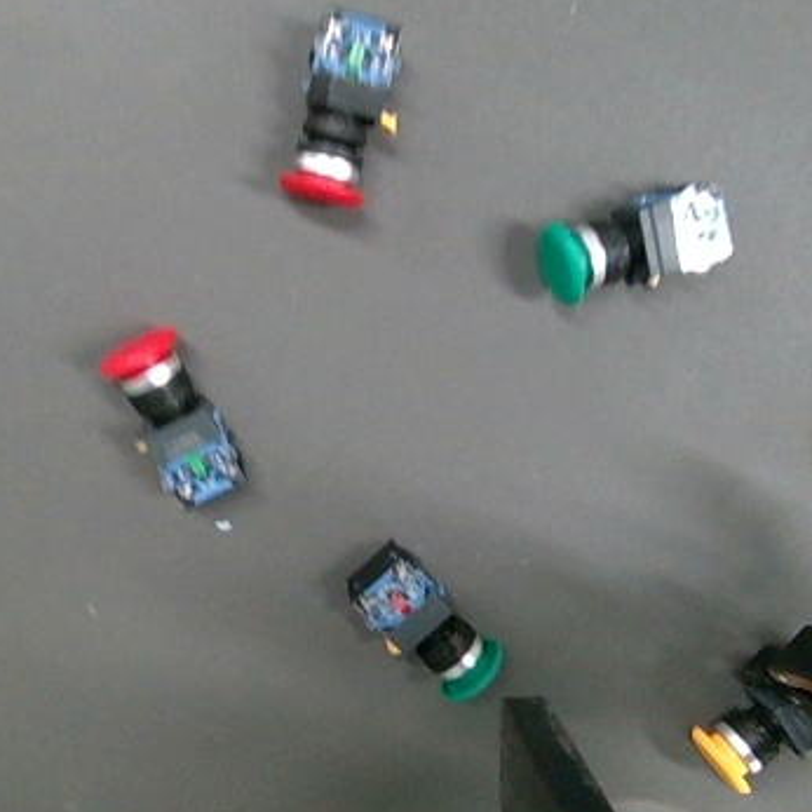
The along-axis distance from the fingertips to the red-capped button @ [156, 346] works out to 0.24 m.
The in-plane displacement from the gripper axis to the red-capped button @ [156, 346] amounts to 0.05 m to the left and 0.07 m up.
